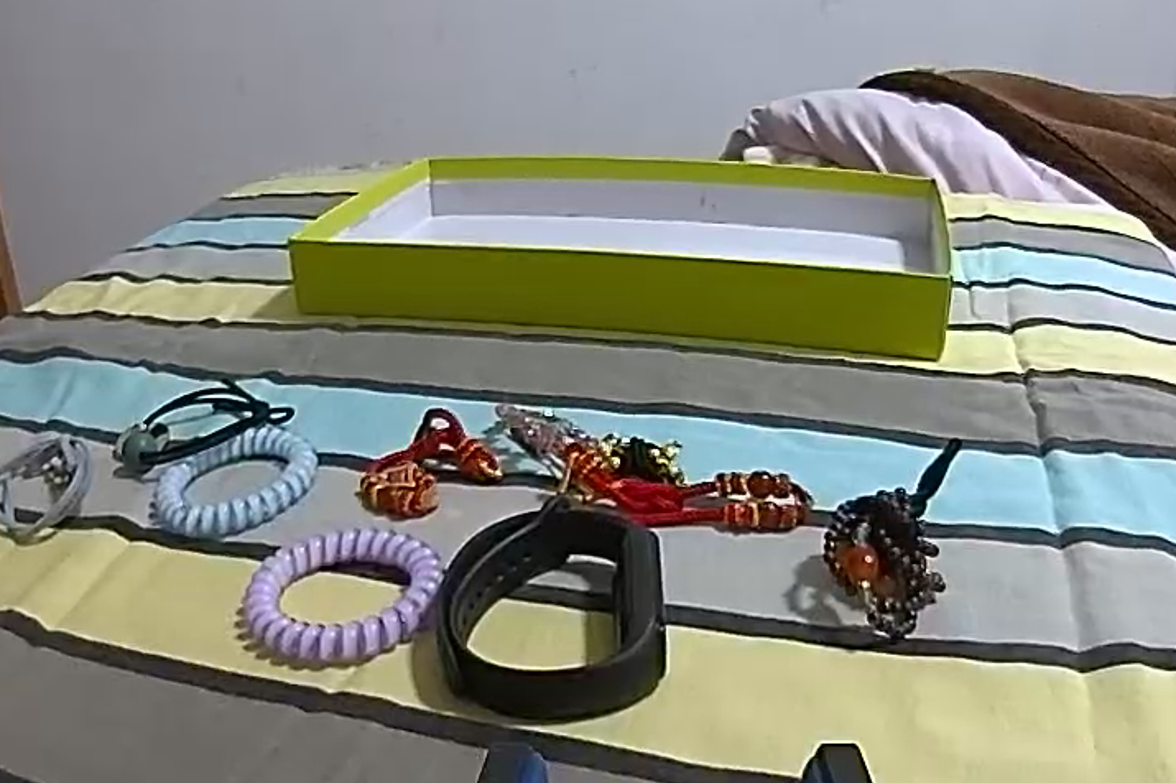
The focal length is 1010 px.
**Question:** Would a 2cm gap between the fingers be wide enough for the black wristband seen at 522,550?
**Answer:** Nope.

**Question:** Depth check: is the black wristband seen at 522,550 closer to or farther from the camera than the lime-green tray seen at 522,216 is? Answer closer or farther.
**Answer:** closer

**Question:** To get to the lime-green tray seen at 522,216, what vertical direction in the photo does the black wristband seen at 522,550 need to move in?
**Answer:** up

